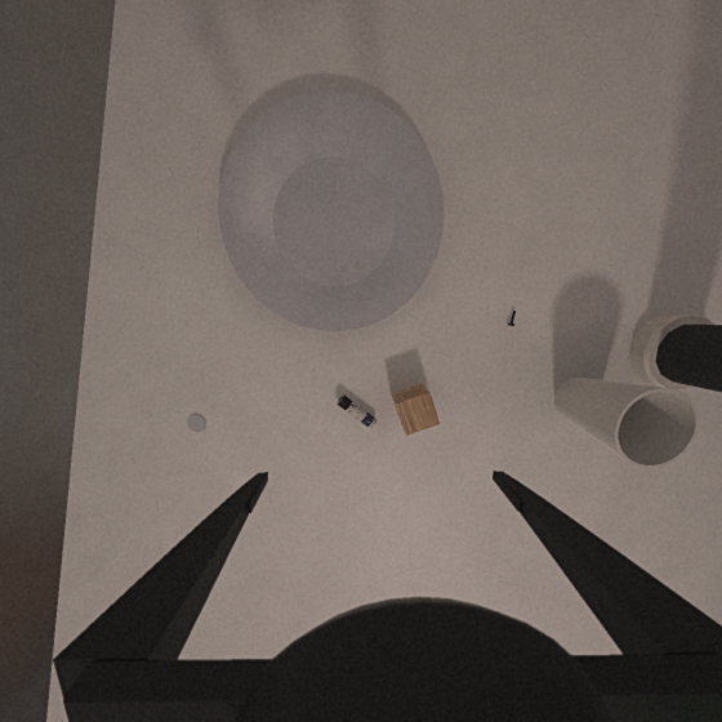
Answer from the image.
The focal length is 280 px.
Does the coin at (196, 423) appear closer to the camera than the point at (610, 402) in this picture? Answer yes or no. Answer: no
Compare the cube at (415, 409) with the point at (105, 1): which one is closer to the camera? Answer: the cube at (415, 409)
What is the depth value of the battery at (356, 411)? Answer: 0.319m
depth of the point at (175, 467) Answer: 0.340m
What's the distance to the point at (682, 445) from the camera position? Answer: 0.254m
